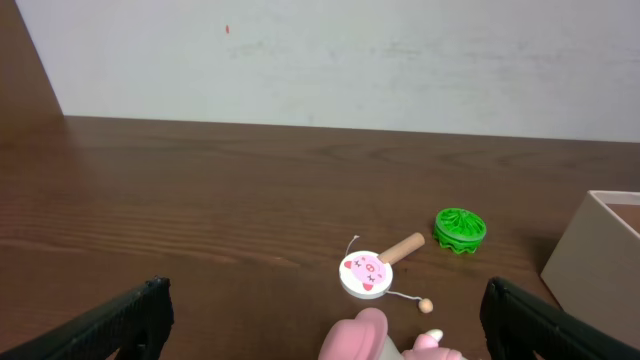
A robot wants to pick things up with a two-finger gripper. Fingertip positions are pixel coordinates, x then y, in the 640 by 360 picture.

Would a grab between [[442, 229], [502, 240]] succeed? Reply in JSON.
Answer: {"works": false, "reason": "finger_hits_object"}

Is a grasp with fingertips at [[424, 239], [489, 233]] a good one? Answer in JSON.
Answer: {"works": true}

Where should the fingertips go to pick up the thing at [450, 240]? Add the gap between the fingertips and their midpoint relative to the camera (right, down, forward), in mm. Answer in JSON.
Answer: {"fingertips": [[424, 224], [491, 247]], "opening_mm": 72, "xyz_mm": [147, 60, 356]}

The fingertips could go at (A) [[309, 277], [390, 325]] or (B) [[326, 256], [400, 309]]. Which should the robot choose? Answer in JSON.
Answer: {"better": "B", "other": "slips"}

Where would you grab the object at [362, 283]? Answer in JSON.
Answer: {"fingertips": [[342, 251], [405, 290]]}

